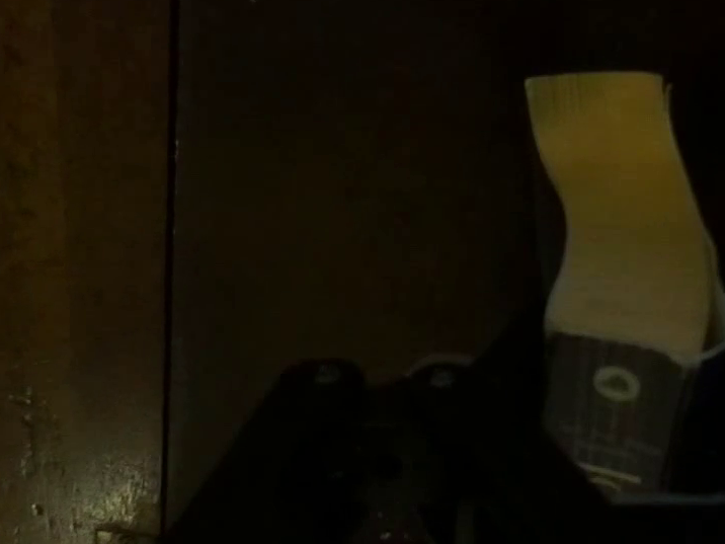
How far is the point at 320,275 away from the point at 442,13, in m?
Close to 0.114 m.

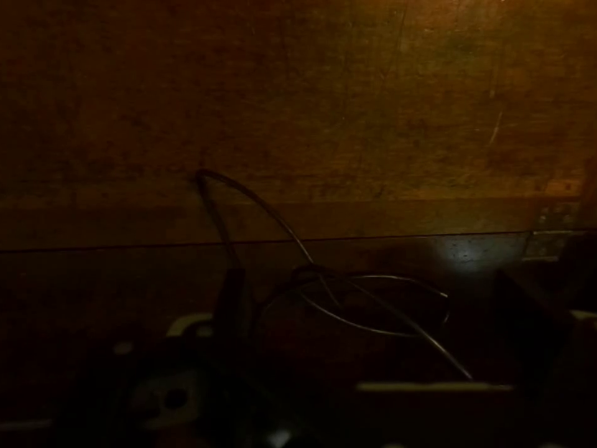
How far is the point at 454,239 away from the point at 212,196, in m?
Close to 0.238 m.

